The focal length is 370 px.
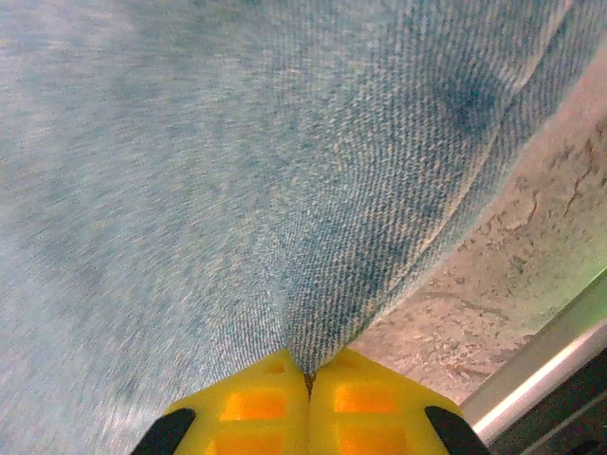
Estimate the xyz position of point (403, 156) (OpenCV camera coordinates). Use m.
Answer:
(0.022, -0.016, 0.082)

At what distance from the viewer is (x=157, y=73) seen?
8.2cm

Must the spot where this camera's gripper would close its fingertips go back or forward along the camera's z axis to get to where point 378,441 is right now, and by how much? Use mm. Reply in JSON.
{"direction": "back", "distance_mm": 34}

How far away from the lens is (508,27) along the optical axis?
0.236ft

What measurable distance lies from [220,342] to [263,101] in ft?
0.238

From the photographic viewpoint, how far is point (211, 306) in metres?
0.110

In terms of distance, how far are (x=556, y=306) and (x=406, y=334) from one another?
4.4 cm

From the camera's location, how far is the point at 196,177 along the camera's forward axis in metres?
0.093

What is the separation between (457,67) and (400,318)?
2.78 inches

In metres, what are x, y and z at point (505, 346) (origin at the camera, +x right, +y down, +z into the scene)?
(0.063, 0.037, 0.116)

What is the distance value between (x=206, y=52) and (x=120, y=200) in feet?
0.147

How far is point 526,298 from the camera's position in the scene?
0.106m

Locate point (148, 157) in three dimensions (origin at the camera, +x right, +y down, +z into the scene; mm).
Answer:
(-39, -17, 92)

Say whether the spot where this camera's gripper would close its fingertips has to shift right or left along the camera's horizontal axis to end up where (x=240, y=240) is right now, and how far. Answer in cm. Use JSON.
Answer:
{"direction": "left", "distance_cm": 1.8}

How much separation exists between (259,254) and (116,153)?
4.4 cm

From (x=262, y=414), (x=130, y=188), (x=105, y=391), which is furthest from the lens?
(x=105, y=391)

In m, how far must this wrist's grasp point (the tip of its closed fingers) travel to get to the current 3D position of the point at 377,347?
0.033

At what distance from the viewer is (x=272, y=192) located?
0.092 meters

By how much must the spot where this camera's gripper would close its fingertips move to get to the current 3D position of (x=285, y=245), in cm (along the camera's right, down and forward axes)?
(-0.6, -3.1, 0.3)

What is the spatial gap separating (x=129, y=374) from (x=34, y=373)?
36mm

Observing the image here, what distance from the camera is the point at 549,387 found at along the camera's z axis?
124 mm

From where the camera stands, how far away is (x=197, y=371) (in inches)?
4.72

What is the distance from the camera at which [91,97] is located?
0.281 ft

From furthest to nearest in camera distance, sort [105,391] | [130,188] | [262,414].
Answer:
[105,391] → [130,188] → [262,414]

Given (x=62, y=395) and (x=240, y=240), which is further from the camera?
(x=62, y=395)

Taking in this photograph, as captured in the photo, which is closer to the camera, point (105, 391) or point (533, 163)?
point (533, 163)

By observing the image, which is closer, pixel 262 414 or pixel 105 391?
pixel 262 414
